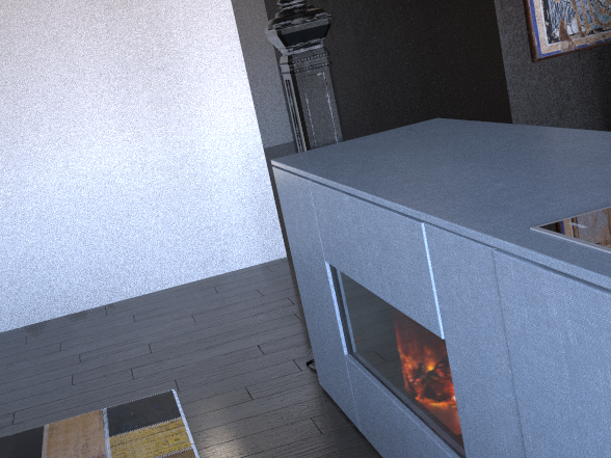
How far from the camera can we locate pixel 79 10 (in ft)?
16.2

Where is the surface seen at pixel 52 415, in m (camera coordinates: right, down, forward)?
(-1.01, 0.74, 3.57)

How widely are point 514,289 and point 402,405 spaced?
3.03 feet

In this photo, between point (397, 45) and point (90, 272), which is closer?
point (90, 272)

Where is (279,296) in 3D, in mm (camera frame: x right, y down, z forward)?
(-134, 339, 4611)

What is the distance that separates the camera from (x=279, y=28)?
3.23 m

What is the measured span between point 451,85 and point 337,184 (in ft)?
13.7

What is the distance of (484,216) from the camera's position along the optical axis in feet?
5.51

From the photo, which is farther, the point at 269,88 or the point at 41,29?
the point at 269,88

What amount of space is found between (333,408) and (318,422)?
0.34 feet

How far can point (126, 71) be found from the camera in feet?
16.5

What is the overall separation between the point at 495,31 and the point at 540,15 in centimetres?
27

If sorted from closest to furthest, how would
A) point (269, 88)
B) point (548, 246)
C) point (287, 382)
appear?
point (548, 246), point (287, 382), point (269, 88)

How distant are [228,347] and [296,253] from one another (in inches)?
39.9

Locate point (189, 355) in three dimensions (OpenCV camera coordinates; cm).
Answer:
(-50, 55, 397)

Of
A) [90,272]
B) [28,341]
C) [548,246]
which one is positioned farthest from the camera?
[90,272]

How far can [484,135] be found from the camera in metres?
2.63

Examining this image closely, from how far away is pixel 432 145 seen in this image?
265cm

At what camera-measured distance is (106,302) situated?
5192 millimetres

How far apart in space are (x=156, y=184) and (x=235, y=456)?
256 cm

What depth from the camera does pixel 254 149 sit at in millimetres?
5277

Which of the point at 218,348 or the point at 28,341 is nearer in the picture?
the point at 218,348

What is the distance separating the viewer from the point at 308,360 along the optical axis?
11.7ft
